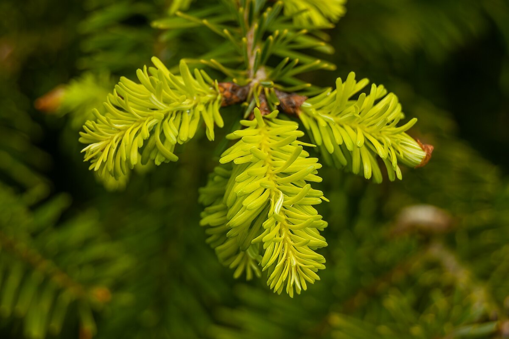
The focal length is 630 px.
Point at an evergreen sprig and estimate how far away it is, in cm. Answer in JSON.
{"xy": [269, 203], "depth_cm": 16.7}
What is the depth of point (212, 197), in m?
0.191
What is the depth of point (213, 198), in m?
0.191
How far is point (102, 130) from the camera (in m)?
0.174
